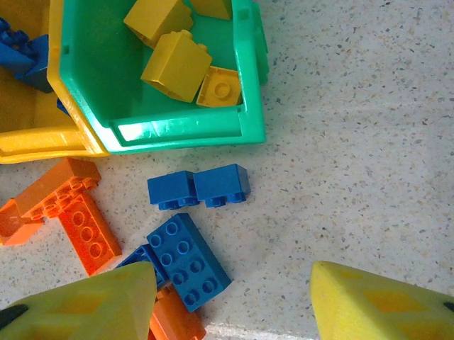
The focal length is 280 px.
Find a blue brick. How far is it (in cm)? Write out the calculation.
Pixel: (196, 273)
Edge pixels: (163, 224), (211, 298)
Span in the image = √((211 − 163)² + (298 − 224)²) = 88 px
True span ≈ 6.2 cm
Depth = focal length × true span / span in the image = 280 × 6.2 / 88 = 19.7 cm
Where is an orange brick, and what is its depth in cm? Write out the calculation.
Pixel: (96, 247)
Edge pixels: (72, 242), (106, 223)
Span in the image = √((106 − 72)² + (242 − 223)²) = 39 px
True span ≈ 3.4 cm
Depth = focal length × true span / span in the image = 280 × 3.4 / 39 = 24.4 cm
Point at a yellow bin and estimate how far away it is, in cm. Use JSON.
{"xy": [37, 131], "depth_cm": 21.4}
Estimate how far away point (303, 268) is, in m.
0.195
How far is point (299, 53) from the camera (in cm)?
21.2
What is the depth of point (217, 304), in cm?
20.9
